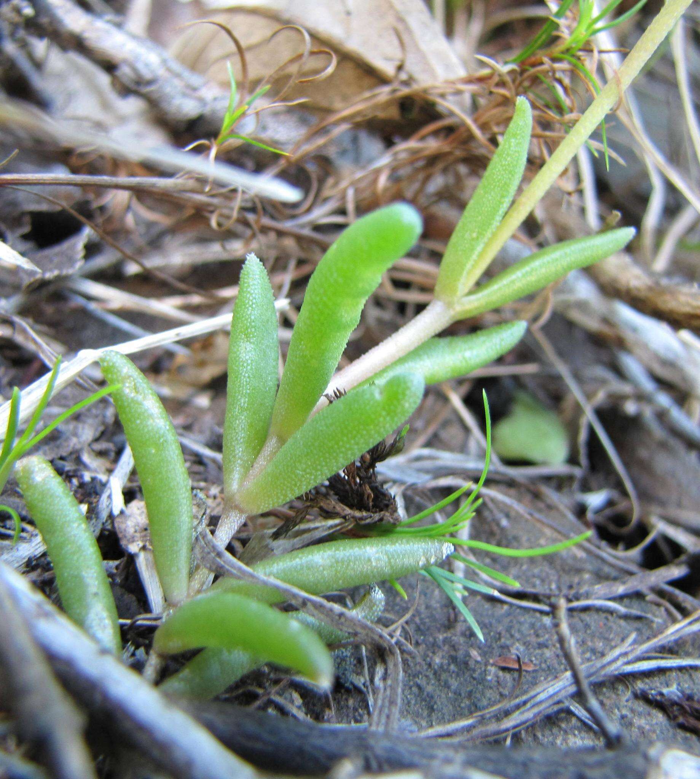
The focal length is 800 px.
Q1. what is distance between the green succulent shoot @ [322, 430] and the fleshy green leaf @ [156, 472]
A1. Roughly 11 mm

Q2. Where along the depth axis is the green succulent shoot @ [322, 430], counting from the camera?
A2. Roughly 51 mm

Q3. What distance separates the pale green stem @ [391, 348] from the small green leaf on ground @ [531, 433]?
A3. Roughly 29 mm

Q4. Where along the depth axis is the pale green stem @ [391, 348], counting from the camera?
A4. Roughly 64 mm

